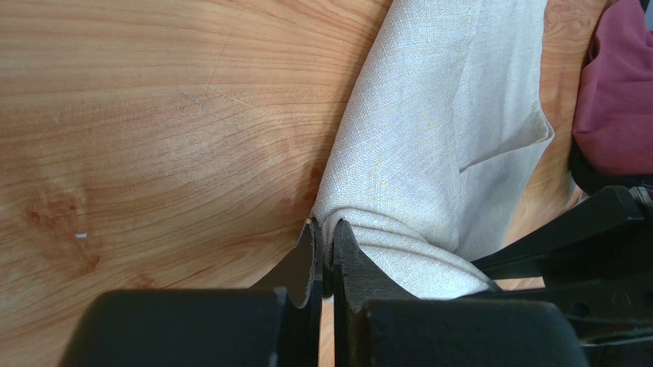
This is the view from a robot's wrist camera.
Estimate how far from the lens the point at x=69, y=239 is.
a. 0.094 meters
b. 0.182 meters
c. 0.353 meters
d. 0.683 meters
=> a.
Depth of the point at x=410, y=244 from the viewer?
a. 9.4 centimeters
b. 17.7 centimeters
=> b.
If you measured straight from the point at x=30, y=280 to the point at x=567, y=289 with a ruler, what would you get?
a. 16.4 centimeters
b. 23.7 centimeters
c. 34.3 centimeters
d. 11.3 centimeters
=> b.
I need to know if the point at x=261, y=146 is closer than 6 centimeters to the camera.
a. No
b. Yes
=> a.
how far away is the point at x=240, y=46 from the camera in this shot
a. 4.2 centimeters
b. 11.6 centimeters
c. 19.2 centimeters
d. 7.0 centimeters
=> b.
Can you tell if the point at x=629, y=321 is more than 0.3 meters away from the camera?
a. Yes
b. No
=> b.
